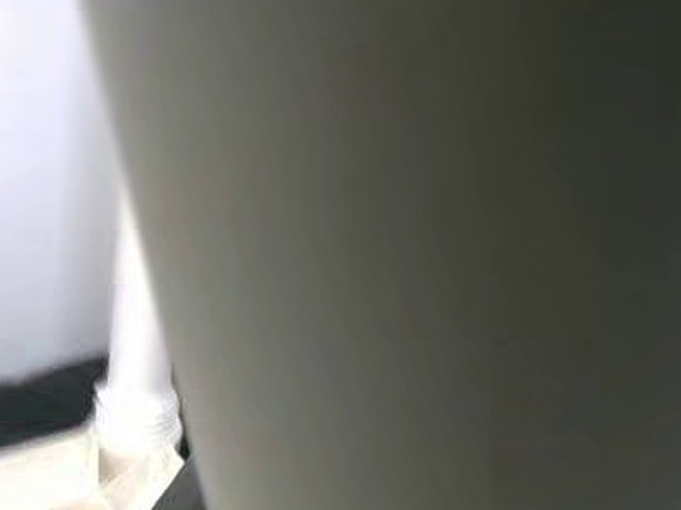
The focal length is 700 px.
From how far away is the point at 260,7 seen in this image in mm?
42

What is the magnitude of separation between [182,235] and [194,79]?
0.01m

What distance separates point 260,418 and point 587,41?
3.1cm

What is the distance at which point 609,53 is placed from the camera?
38 millimetres

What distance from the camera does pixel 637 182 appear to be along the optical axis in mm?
39

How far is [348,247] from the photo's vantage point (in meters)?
0.04

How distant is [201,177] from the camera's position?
4.6 centimetres

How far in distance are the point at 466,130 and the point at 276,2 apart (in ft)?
0.04

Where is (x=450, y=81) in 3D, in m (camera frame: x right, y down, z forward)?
(0.006, -0.010, 0.039)

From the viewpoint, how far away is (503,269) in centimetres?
4.0

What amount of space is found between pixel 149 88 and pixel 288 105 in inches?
0.52

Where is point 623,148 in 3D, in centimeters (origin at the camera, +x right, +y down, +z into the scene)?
(1.6, -0.6, 3.8)

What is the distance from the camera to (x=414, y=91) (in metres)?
0.04

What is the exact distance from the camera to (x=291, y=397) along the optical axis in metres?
0.05

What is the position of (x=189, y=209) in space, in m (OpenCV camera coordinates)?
(-0.010, -0.003, 0.047)

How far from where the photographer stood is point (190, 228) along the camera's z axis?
47 millimetres
